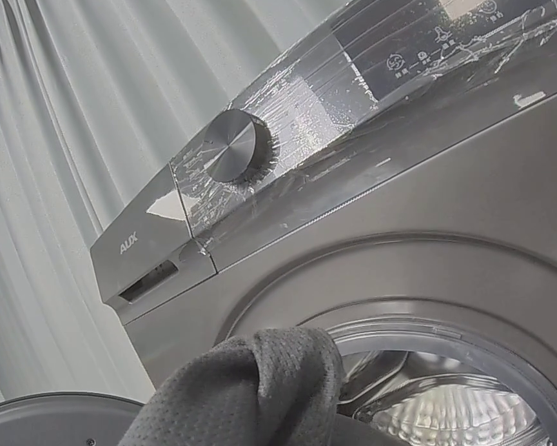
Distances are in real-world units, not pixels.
distance the point at (432, 198) to the point at (86, 57) ... 138.8 cm
estimated 3D distance, the point at (79, 216) to the point at (77, 253) ... 17.6 cm
distance to the point at (77, 253) minus distance to the point at (176, 19) ... 36.0 cm
the point at (432, 198) range from camera ... 21.5 cm
